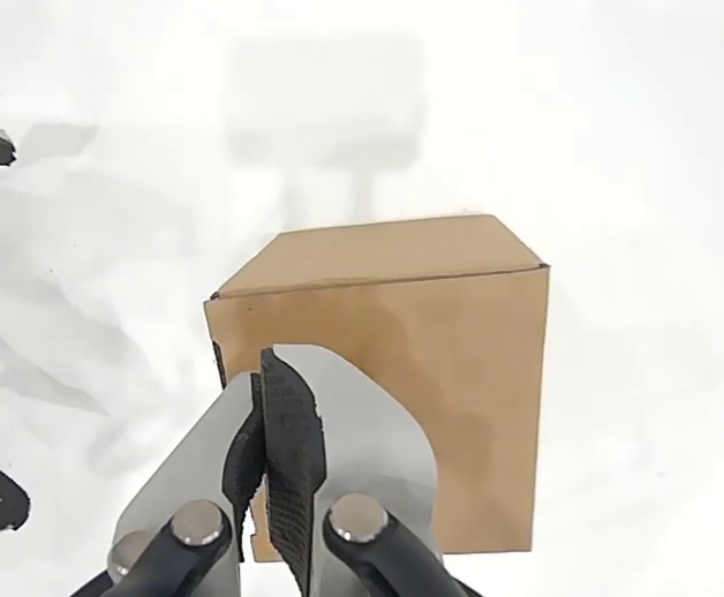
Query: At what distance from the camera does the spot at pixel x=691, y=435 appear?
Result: Approx. 22 cm
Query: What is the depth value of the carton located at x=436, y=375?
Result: Approx. 13 cm
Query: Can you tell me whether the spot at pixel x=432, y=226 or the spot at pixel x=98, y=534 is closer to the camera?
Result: The spot at pixel x=432, y=226
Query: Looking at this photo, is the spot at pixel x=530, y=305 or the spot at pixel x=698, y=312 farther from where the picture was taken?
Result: The spot at pixel x=698, y=312
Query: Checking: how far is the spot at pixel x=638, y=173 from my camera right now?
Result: Approx. 20 cm
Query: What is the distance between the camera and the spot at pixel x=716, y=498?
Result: Approx. 23 cm
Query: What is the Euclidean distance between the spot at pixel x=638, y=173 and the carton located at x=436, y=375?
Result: Approx. 11 cm
